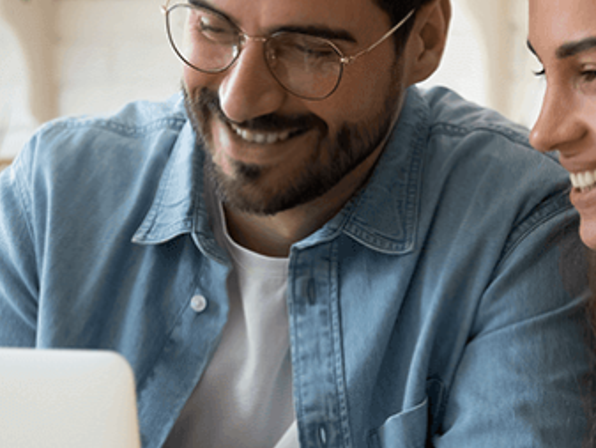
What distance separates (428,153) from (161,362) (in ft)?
0.93

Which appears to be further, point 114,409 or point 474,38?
point 474,38

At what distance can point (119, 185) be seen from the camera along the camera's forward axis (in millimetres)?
1483

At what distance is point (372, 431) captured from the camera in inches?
53.5

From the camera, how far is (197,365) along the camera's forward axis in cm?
142

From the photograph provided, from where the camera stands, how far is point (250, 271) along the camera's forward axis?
1458 millimetres

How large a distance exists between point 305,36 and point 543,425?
0.36 metres

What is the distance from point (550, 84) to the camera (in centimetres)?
118

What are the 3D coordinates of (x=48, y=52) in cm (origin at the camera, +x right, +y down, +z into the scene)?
(-42, -29, 297)

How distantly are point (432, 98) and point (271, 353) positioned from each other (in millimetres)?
282

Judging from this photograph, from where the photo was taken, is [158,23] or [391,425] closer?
[391,425]

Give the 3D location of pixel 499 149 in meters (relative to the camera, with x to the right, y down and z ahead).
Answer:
(0.17, -0.06, 1.44)

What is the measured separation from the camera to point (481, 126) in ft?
4.86

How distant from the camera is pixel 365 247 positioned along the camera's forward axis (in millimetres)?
1395

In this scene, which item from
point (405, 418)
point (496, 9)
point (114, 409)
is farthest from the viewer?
point (496, 9)

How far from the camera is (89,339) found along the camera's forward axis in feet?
4.76

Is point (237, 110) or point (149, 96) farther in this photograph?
point (149, 96)

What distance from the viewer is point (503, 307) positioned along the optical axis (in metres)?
1.32

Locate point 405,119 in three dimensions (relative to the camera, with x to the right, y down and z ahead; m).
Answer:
(0.09, -0.09, 1.48)

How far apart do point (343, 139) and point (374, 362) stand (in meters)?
0.19

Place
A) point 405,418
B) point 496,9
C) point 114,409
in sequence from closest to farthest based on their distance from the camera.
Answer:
1. point 114,409
2. point 405,418
3. point 496,9

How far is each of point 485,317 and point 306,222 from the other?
212mm

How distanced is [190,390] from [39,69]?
161 centimetres
